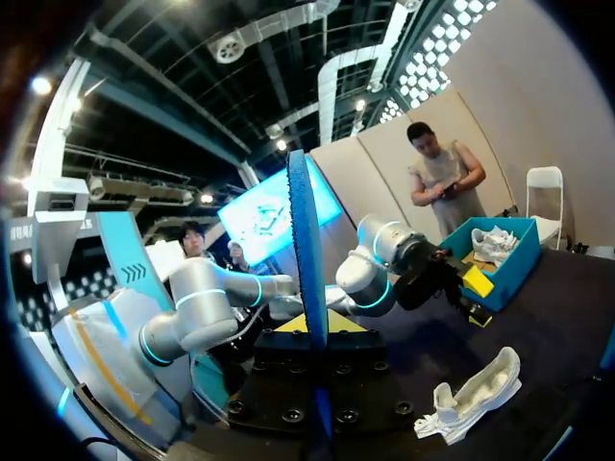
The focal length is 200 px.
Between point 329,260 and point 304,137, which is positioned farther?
point 304,137

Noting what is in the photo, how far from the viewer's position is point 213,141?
13.201ft

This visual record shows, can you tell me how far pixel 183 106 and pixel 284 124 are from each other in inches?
108.68

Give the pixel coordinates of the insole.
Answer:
(307, 279)

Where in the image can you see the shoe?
(476, 394)

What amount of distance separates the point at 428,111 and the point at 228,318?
2.81 meters

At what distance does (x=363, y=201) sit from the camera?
6.782 ft

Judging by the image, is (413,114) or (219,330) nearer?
(219,330)

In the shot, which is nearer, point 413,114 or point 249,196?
point 249,196

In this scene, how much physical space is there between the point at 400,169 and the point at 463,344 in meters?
2.19

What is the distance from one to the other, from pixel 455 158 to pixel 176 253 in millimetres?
3848

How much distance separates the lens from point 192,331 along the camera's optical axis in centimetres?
30.1

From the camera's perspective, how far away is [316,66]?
331.6cm

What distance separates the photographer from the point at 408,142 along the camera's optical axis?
7.115 feet

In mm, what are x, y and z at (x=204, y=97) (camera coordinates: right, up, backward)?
(-2322, 2755, -2801)

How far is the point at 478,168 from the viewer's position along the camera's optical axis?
3.169 ft

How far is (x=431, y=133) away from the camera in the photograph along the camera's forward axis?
40.19 inches

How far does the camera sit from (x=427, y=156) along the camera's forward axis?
3.663ft

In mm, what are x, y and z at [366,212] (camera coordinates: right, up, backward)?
(470, 246, -2062)
